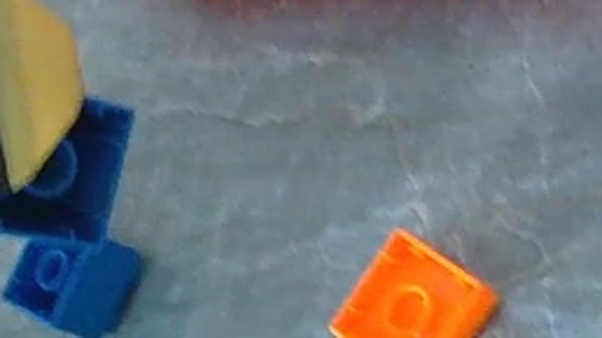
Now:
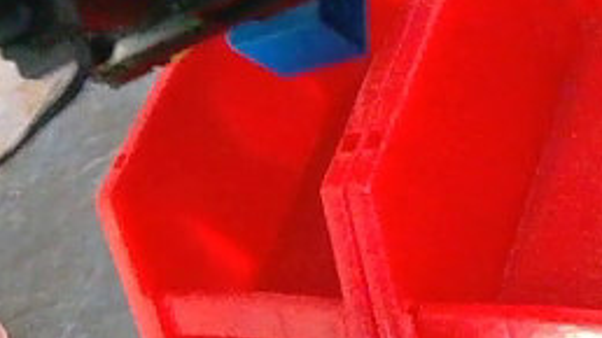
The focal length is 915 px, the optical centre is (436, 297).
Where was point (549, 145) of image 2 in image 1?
out of view
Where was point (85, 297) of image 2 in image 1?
out of view
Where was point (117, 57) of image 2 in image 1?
out of view
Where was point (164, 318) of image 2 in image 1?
out of view
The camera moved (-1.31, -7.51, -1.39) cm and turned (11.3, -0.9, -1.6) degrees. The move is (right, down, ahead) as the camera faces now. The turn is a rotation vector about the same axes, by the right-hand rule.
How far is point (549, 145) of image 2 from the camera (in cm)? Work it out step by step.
Same point in image 1: out of view, so can't triangulate
Estimated depth ≈ 33.7 cm
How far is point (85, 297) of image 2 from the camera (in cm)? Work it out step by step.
Same point in image 1: out of view, so can't triangulate
Estimated depth ≈ 45.2 cm
